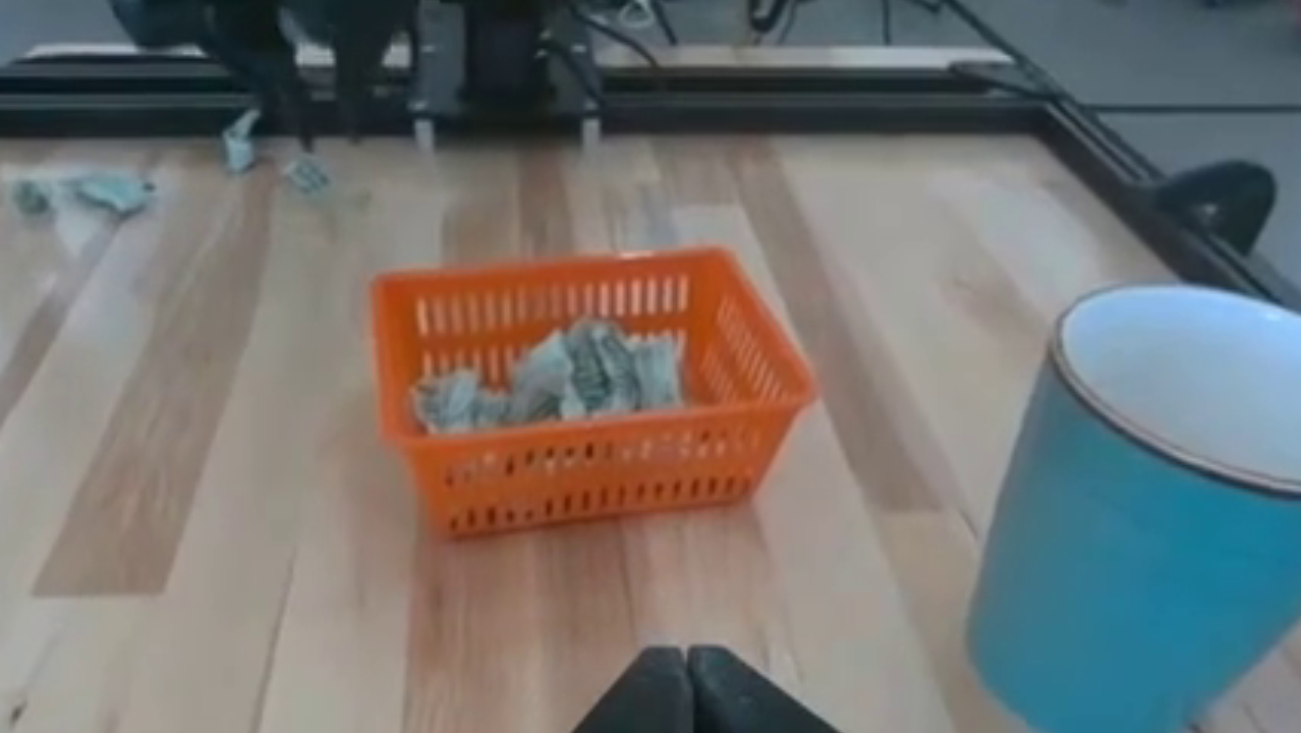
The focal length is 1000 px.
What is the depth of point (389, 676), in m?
0.323
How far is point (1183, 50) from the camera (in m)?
3.370
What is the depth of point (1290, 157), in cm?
277.2
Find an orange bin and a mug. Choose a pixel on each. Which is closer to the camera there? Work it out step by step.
Orange bin: at (542, 474), depth ≈ 35.0 cm
Mug: at (1241, 459), depth ≈ 23.1 cm
Depths: 23.1 < 35.0
Answer: mug
